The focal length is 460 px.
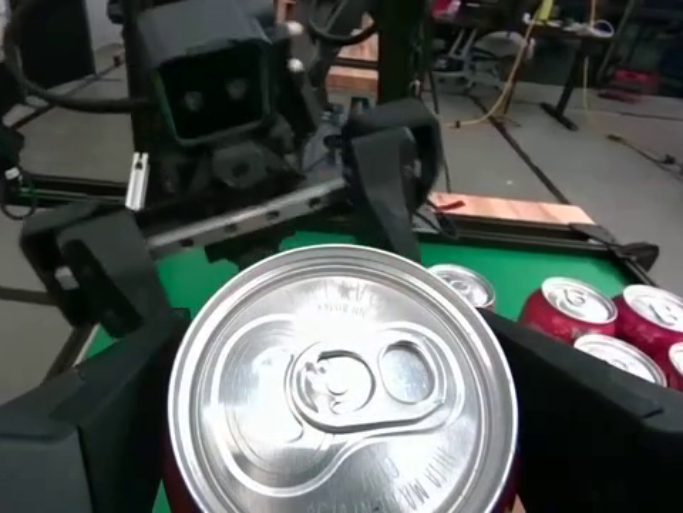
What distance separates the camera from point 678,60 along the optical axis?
4.45 meters

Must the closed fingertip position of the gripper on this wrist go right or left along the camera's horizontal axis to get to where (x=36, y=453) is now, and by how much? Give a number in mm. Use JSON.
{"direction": "left", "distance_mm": 32}

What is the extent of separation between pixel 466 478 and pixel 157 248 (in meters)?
0.15

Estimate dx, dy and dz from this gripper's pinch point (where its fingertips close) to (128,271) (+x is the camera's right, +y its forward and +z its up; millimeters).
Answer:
(-77, 52, 13)

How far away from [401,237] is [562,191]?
3201mm

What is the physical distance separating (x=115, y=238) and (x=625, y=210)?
10.893 ft

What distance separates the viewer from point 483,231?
77.1 cm

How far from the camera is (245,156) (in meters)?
0.20

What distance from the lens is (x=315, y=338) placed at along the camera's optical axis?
0.270 feet

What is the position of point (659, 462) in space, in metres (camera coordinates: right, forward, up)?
(0.039, 0.062, -0.026)

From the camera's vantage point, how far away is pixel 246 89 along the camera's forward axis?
18.1cm

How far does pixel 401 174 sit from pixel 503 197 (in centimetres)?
287.7

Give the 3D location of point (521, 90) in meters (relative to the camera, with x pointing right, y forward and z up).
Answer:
(1.666, 4.488, 1.552)

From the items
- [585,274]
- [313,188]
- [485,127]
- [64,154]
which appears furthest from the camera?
[485,127]

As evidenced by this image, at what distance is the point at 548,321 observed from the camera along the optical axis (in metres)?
0.36

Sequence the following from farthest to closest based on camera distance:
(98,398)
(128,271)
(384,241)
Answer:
(384,241) → (128,271) → (98,398)

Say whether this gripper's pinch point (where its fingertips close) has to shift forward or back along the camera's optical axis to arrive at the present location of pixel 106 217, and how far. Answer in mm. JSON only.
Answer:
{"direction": "forward", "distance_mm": 58}

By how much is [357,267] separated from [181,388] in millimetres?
39

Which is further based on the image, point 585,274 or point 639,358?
point 585,274

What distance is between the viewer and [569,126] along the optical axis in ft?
13.74

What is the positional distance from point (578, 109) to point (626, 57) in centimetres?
54.2

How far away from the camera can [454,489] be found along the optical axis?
7.2 cm

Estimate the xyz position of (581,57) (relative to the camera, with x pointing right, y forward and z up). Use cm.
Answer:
(207.0, 421.8, 172.9)

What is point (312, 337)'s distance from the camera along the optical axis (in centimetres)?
8.2

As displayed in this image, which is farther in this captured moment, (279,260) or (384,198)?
(384,198)

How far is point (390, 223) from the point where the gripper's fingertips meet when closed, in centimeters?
8.4

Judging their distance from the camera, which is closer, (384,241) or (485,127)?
(384,241)
